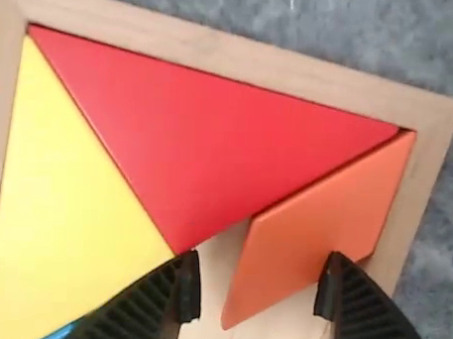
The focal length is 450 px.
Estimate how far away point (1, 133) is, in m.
0.12
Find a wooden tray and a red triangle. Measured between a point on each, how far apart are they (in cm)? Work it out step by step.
Wooden tray: pixel (208, 52), depth: about 11.0 cm
Red triangle: pixel (208, 147), depth: about 11.5 cm
Gap in the image plane: about 2.3 cm
Depth gap = 11.5 - 11.0 = 0.5 cm
Distance = sqrt(gap in the image plane^2 + depth gap^2) = sqrt(2.3^2 + 0.5^2) = 2.4 cm
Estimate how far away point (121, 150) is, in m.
0.12
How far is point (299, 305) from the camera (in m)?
0.14
